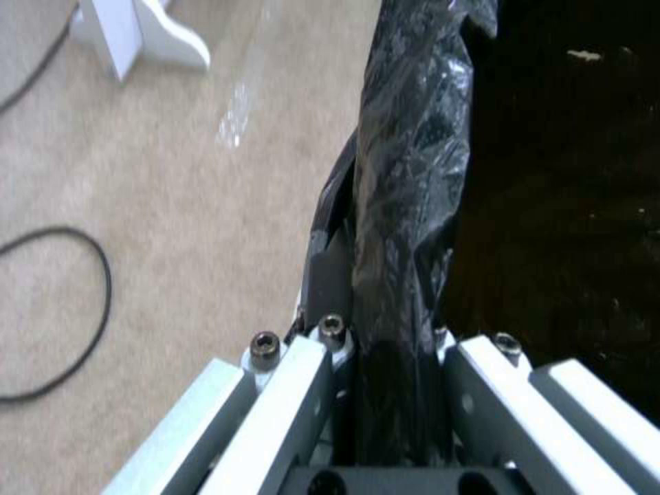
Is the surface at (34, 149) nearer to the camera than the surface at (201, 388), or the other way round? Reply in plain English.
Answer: It's the surface at (201, 388).
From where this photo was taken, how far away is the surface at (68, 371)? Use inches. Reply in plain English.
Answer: About 17.5 inches.
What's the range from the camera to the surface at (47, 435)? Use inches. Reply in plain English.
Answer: Depth: 16.3 inches.
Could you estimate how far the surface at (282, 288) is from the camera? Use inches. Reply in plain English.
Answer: That's 21.7 inches.
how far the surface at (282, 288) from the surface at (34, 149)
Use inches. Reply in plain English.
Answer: ~19.1 inches
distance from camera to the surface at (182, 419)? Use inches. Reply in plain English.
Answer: About 2.8 inches.
